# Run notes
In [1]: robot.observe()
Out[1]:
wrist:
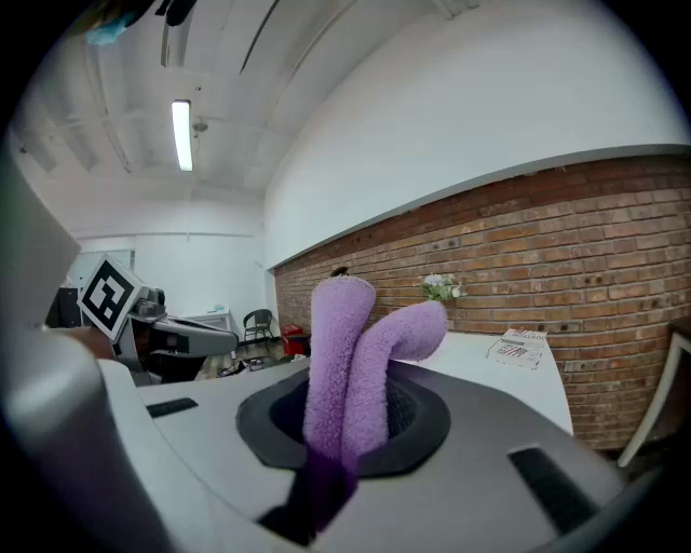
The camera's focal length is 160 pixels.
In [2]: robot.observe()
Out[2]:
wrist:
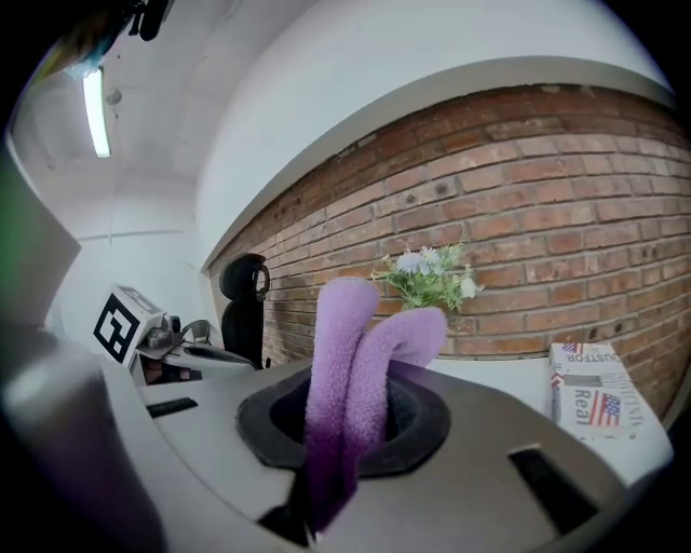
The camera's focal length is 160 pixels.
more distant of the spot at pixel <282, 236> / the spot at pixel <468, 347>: the spot at pixel <282, 236>
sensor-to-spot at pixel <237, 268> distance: 0.51 m
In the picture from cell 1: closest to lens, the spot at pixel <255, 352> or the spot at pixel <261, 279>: the spot at pixel <255, 352>
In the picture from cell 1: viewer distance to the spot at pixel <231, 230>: 2.69 m
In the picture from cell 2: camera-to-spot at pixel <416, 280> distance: 0.31 m
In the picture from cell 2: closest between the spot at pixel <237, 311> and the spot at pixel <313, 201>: the spot at pixel <237, 311>
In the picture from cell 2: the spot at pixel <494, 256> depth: 0.30 m
